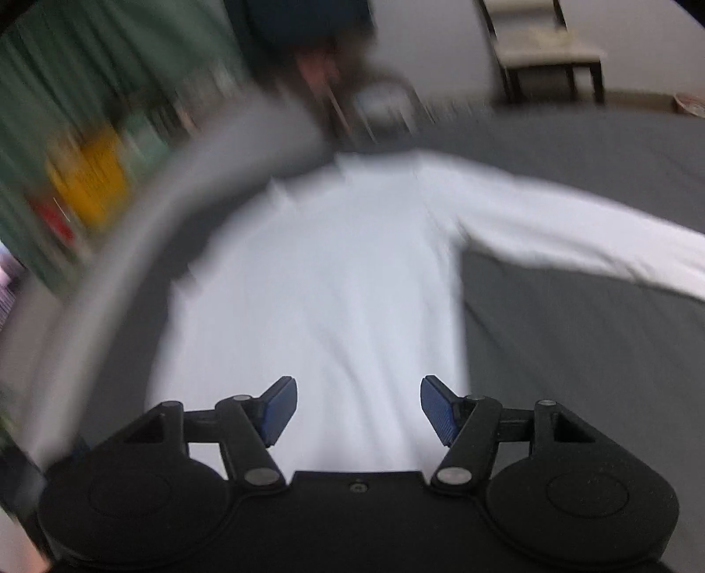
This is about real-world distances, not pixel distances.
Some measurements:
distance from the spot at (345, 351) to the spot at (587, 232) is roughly 35 cm
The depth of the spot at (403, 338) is 38 cm.
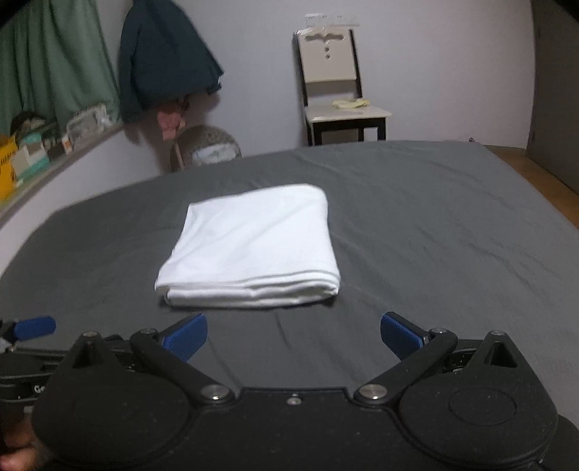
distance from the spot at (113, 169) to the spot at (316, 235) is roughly 151 cm
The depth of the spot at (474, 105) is 190 cm.
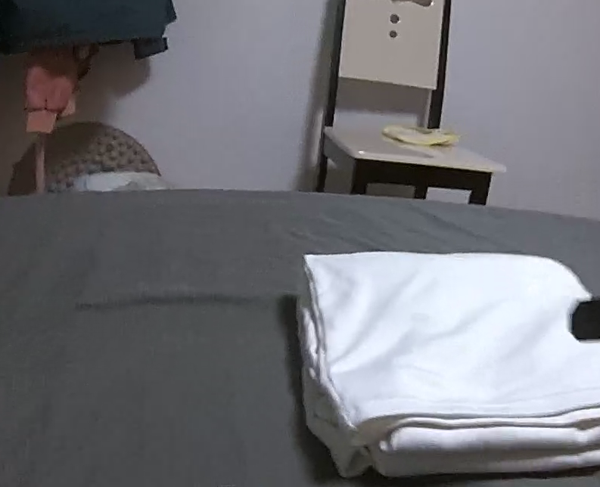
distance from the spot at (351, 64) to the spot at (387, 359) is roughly 190 cm
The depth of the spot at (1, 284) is 47 cm.
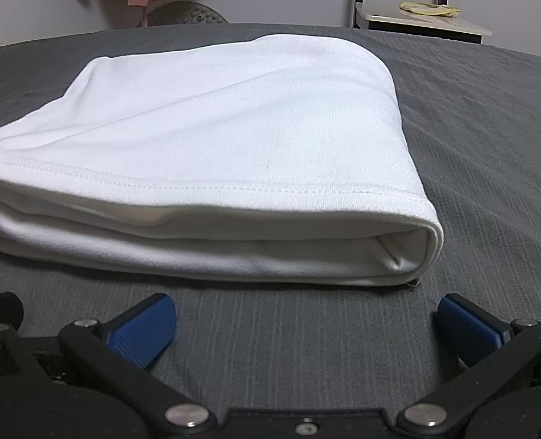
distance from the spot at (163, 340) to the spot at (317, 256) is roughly 6 cm
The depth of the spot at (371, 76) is 20 cm.
